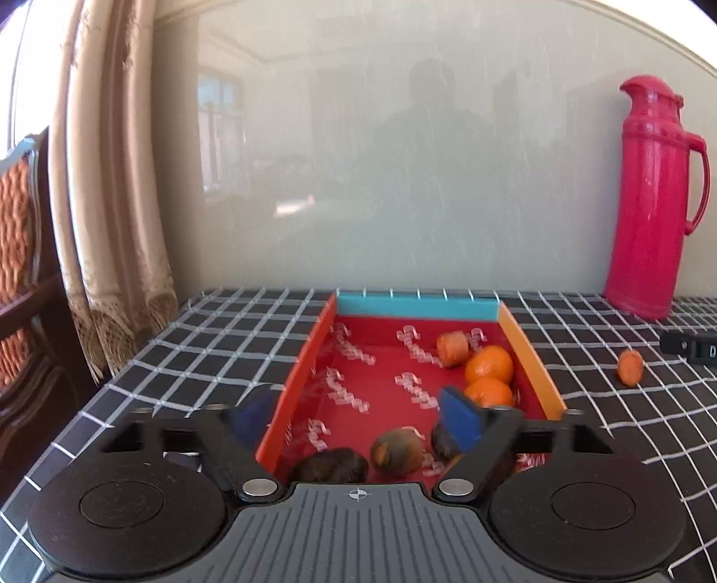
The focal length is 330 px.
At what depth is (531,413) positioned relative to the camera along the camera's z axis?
206 mm

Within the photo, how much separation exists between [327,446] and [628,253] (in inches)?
19.58

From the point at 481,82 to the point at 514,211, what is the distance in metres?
0.21

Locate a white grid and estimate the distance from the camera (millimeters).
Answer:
(215, 341), 357 millimeters

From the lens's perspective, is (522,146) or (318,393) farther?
(522,146)

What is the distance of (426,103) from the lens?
0.42m

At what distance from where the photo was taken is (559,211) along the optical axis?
44.9 cm

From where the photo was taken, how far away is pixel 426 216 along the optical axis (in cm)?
48.6

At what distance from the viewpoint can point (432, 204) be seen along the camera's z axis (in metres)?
0.48

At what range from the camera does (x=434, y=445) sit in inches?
7.81

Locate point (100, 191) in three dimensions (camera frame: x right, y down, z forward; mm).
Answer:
(-403, -186, 383)

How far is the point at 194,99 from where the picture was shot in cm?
43.9

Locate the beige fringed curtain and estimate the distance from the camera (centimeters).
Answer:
[112, 224], 42.9 centimeters

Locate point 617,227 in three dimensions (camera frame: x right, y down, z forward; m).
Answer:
(0.414, -0.132, 0.404)

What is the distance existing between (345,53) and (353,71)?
0.04 metres

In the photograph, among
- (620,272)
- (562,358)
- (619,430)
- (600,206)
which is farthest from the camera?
(600,206)

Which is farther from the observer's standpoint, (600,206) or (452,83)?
(600,206)

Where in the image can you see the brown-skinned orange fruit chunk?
[397, 451]

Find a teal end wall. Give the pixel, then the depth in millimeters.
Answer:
[417, 308], 318 millimeters

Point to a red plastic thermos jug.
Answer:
(650, 202)

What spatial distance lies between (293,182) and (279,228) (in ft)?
0.26

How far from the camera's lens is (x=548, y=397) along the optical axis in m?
0.18
